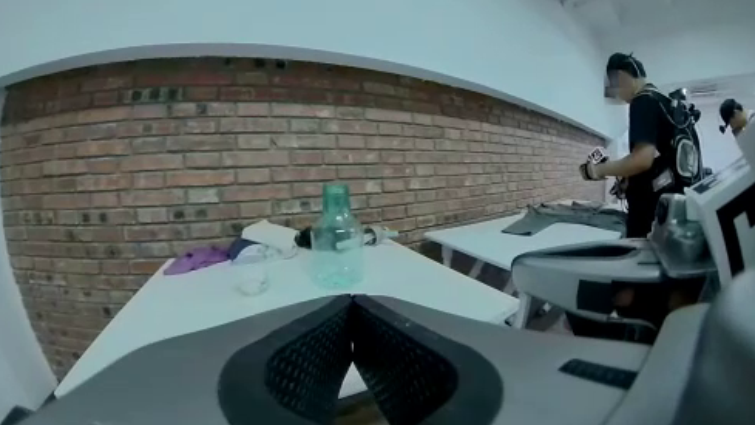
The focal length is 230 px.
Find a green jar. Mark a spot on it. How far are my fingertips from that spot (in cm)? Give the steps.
Where the fingertips would meet: pixel (364, 289), depth ≈ 11.0 cm
Green jar: pixel (338, 235), depth ≈ 51.1 cm
Ahead = object depth - fingertip depth = 51.1 - 11.0 = 40.1 cm
Right of the fingertips ≈ -3.0 cm
Down from the fingertips ≈ 6.6 cm
Straight-line distance = √(ahead² + right² + down²) = √(40.1² + (-3.0)² + 6.6²) = 40.8 cm
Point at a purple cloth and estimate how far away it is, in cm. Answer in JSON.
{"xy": [201, 258], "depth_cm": 61.7}
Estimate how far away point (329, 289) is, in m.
0.500
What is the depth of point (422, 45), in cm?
84.1
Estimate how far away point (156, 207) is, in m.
0.636
